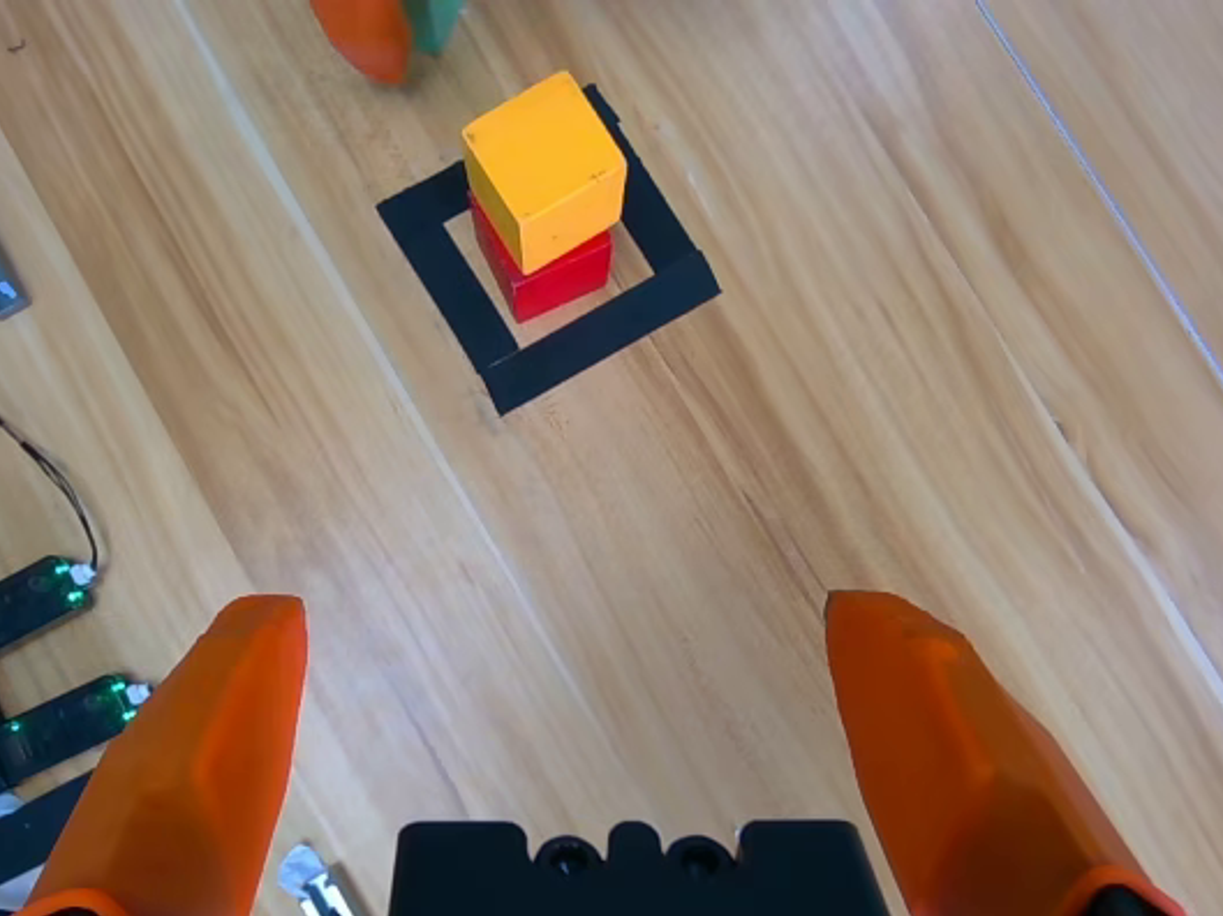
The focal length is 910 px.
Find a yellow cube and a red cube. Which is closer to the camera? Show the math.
Yellow cube: at (544, 163), depth ≈ 28.8 cm
Red cube: at (574, 276), depth ≈ 34.2 cm
Compare the depths: 28.8 < 34.2
Answer: yellow cube
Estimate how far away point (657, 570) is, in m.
0.357
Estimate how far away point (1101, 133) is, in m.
0.364
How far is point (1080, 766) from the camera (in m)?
0.349
